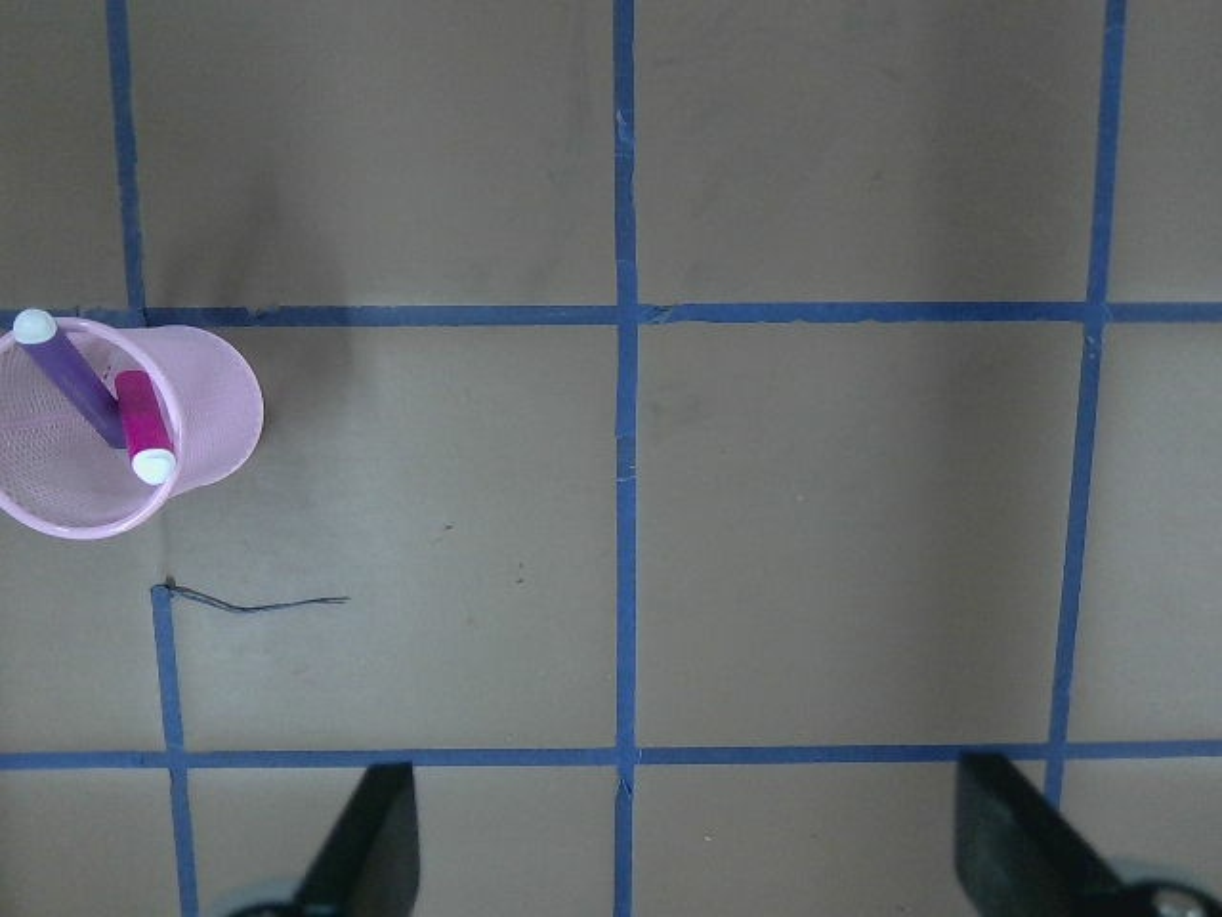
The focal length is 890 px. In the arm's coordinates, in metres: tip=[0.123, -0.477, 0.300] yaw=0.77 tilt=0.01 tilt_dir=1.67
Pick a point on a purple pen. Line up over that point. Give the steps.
Purple pen: at (35, 329)
Spot straight below the gripper: (634, 510)
Error right in the image ≈ -0.229 m
Error up in the image ≈ 0.094 m
Image right, in the arm's axes = (cos(yaw), sin(yaw)) = (cos(0.77), sin(0.77)) = (0.718, 0.696)
Image up, in the arm's axes = (-sin(yaw), cos(yaw)) = (-0.696, 0.718)
Move = error right × image right + error up × image up = -0.229 × (0.718, 0.696) + 0.094 × (-0.696, 0.718) = (-0.230, -0.092) m
New position = tip + move = (0.123, -0.477) + (-0.230, -0.092) = (-0.107, -0.569) m
Length of the move = √((-0.230)² + (-0.092)²) = 0.248 m
Lined up before the move (within 0.02 m)? 0.248 ≥ 0.02, so no
